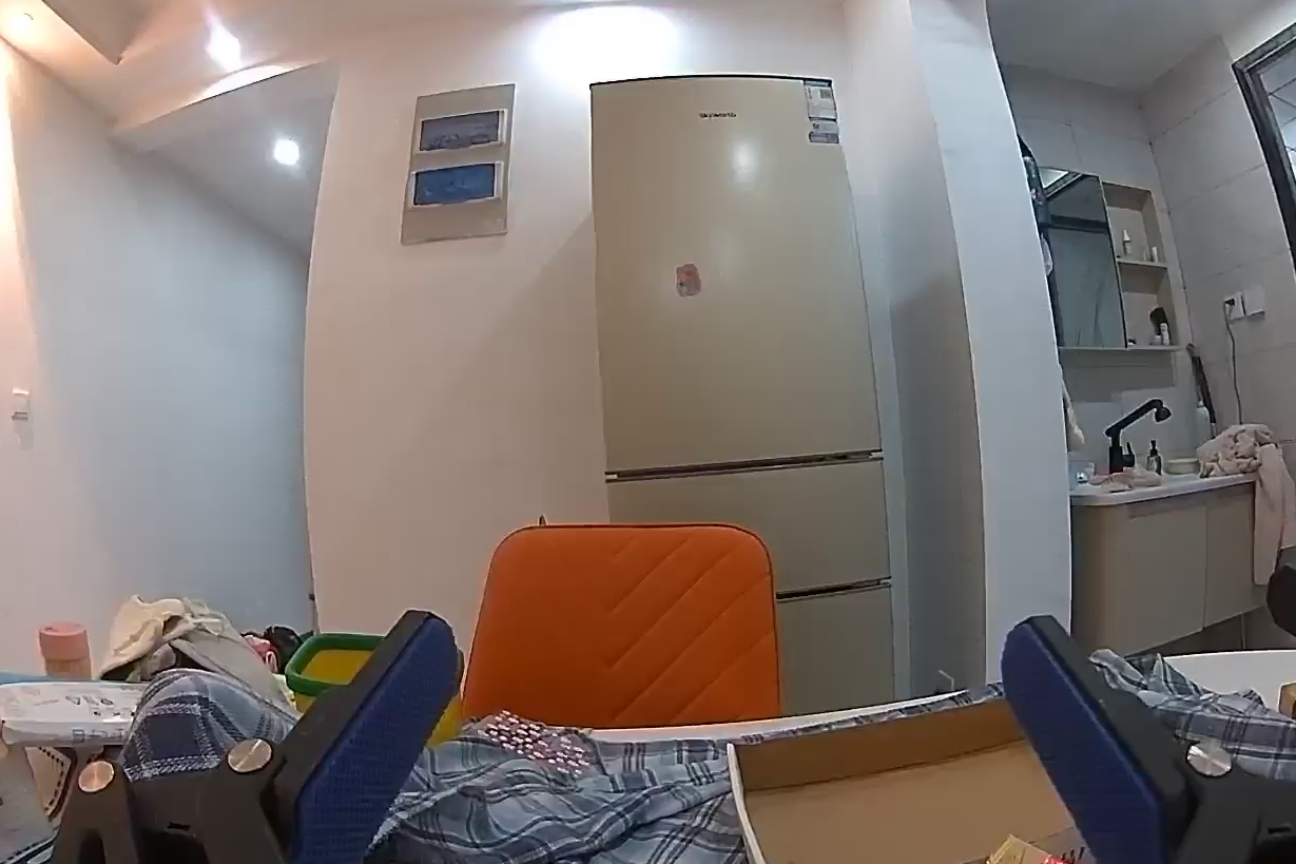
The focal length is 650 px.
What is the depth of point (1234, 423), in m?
1.689
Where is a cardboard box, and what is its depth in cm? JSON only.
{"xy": [853, 812], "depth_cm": 35.5}
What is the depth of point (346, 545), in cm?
156.8
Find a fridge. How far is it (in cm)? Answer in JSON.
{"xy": [736, 365], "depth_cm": 119.7}
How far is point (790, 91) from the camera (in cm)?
125.9
